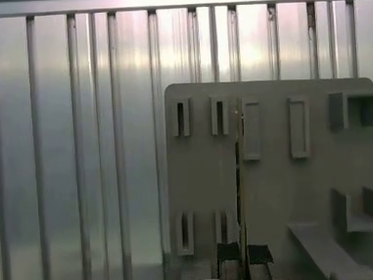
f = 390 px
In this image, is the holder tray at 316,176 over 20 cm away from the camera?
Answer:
Yes.
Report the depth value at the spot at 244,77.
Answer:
About 37.9 cm.
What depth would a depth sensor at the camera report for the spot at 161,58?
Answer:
About 38.3 cm.
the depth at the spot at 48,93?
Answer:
About 39.0 cm.
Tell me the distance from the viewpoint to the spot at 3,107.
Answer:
About 39.2 cm.
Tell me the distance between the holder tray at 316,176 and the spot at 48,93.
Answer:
About 27.6 cm.
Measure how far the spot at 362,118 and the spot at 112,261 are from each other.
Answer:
About 28.5 cm.
